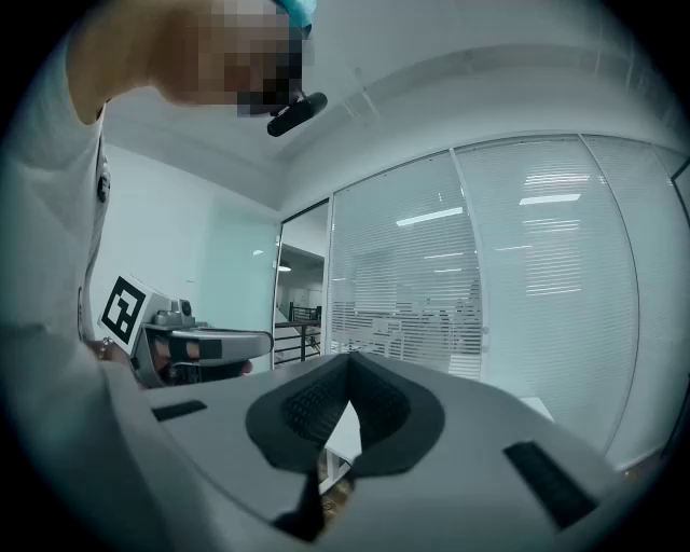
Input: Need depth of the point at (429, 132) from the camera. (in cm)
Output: 95.7 cm
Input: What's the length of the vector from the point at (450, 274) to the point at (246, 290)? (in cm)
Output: 197.5 cm
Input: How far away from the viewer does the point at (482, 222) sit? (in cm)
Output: 73.3 cm
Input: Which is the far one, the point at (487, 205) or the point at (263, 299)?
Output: The point at (263, 299)
